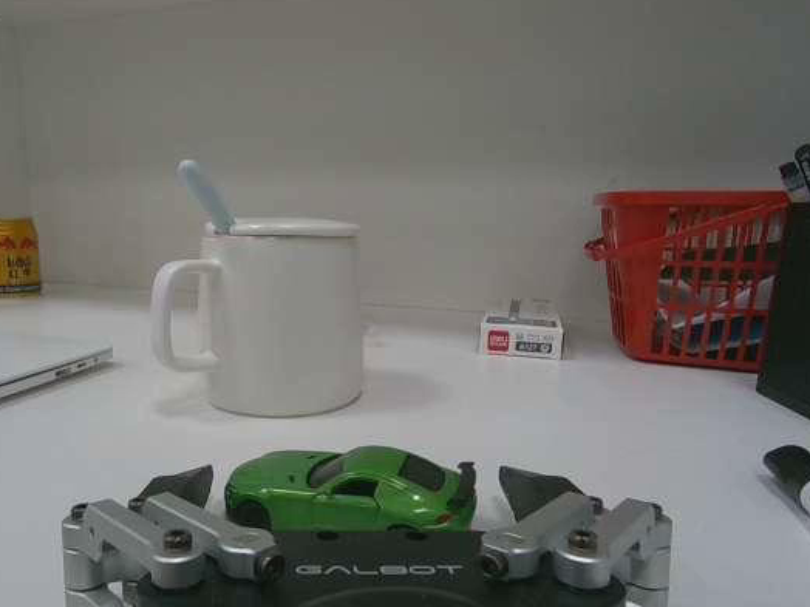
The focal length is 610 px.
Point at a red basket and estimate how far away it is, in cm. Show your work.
Position in the image: (691, 257)
Edge pixels: (672, 361), (690, 192)
Size in pixels = sqrt((690 - 672)**2 + (361 - 192)**2) = 170 px
Actual size ~ 11.4 cm
Depth = focal length * actual size / size in pixels = 610 * 11.4 / 170 = 40.9 cm
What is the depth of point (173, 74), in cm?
69.8
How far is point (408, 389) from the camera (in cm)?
35.7
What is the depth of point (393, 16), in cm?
59.3
